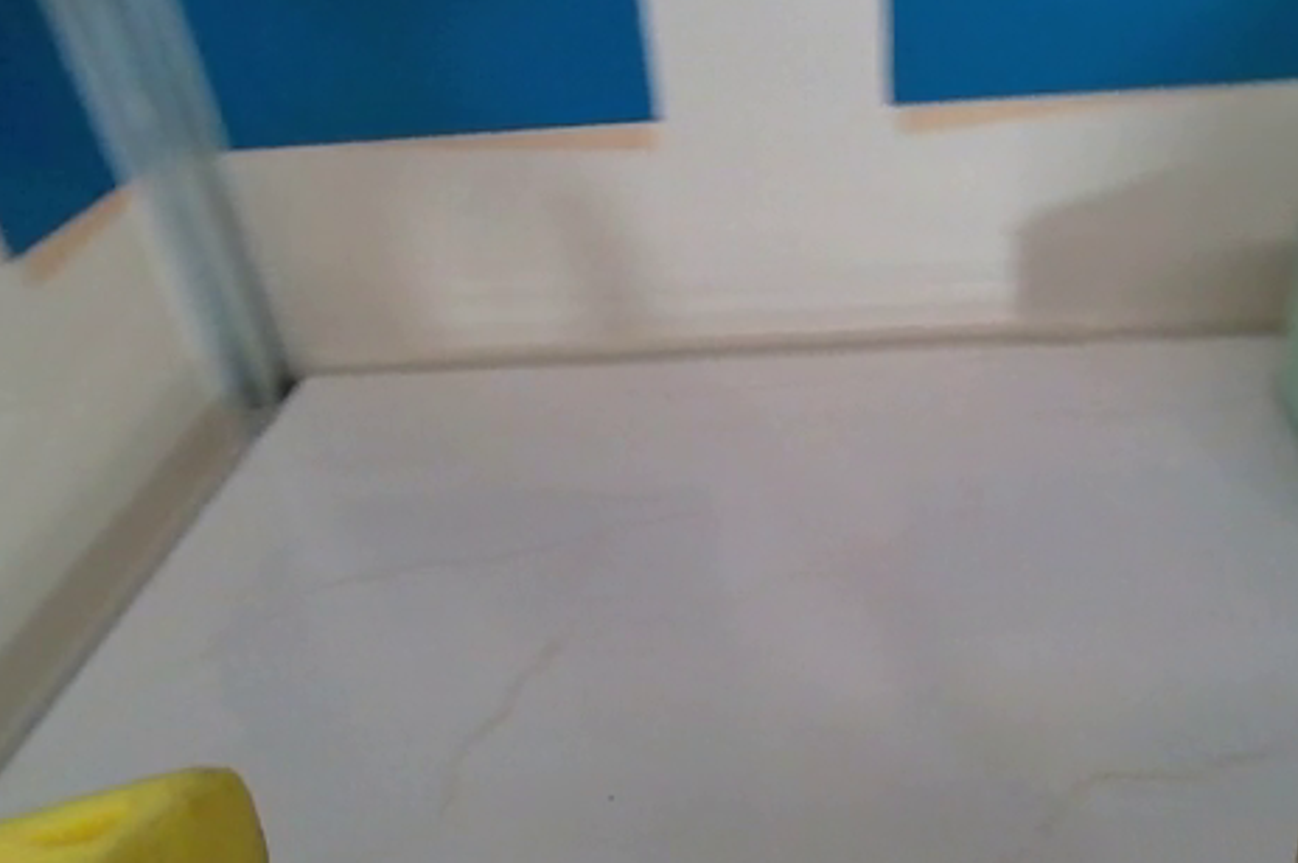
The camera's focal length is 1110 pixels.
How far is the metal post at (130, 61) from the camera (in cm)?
56.4
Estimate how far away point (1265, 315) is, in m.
0.64
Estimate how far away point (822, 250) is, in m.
0.64
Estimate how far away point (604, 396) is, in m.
0.61
